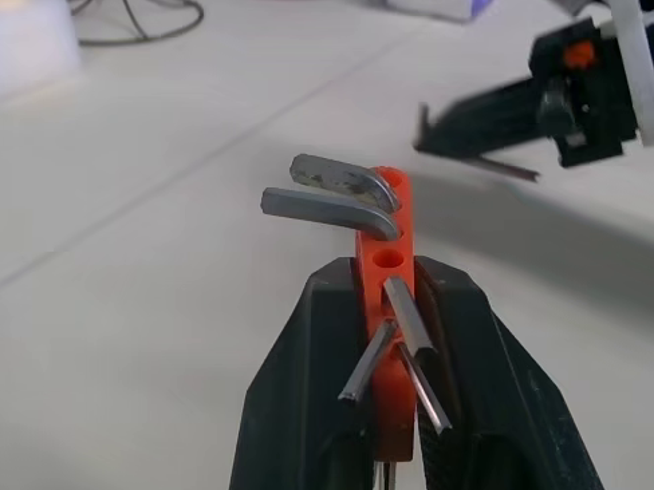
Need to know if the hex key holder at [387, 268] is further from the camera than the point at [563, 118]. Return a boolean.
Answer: false
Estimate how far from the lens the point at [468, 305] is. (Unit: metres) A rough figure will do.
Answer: approx. 0.08 m
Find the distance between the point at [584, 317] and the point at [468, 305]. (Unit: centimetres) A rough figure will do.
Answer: approx. 18 cm
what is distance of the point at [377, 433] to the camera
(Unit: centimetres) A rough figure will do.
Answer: approx. 8 cm
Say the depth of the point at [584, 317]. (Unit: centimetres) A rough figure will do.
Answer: approx. 22 cm
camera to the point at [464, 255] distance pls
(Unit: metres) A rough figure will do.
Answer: approx. 0.25 m
